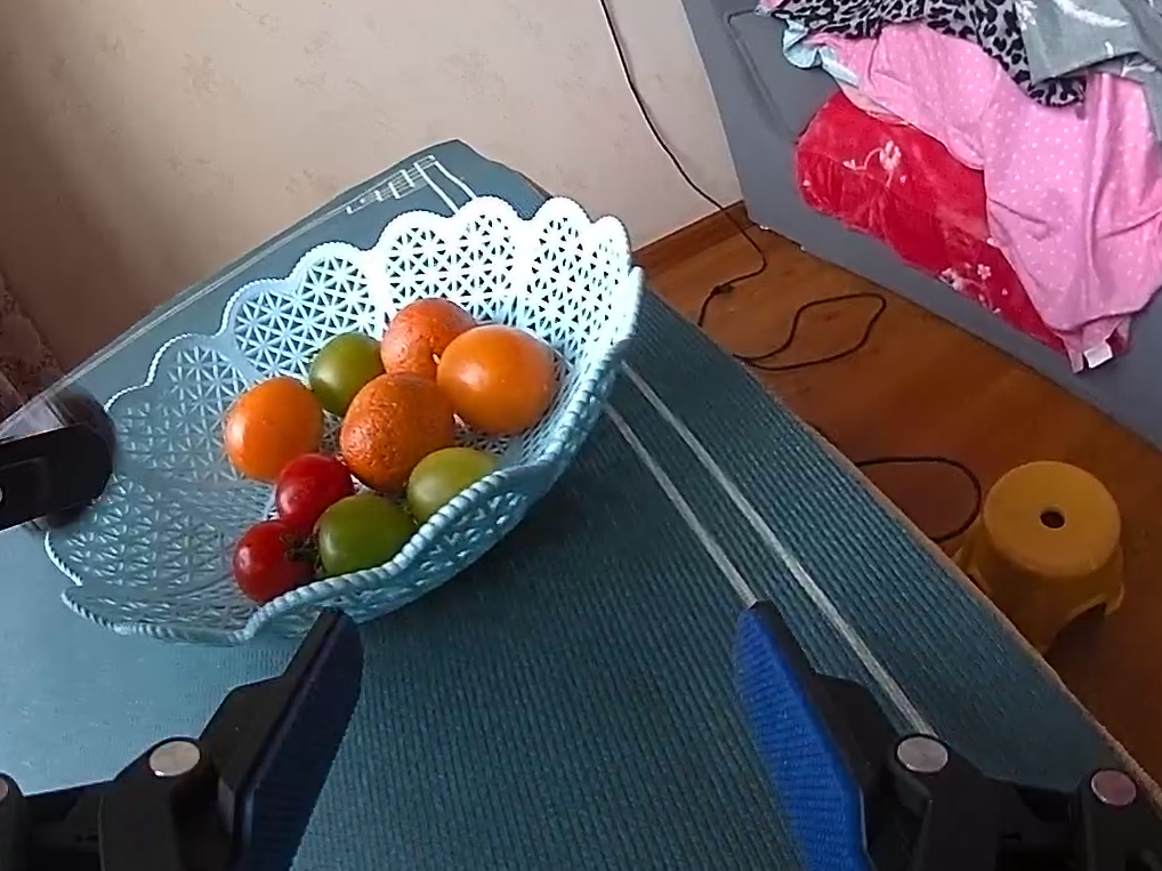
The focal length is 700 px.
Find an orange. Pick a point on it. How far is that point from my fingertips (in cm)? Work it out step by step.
Where the fingertips would meet: pixel (554, 629), depth: about 12.9 cm
Orange: pixel (500, 374), depth: about 22.0 cm
Forward = object depth - fingertip depth = 22.0 - 12.9 = 9.1 cm
Right of the fingertips: about -1.6 cm
Down from the fingertips: about -5.6 cm
Distance = sqrt(forward^2 + right^2 + down^2) = sqrt(9.1^2 + (-1.6)^2 + (-5.6)^2) = 10.8 cm
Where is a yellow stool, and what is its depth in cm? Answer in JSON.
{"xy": [1040, 549], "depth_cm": 67.8}
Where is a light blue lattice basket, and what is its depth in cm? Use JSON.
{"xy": [145, 559], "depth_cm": 20.4}
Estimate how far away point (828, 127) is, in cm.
129.1
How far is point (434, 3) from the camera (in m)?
1.289
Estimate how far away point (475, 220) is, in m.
0.279
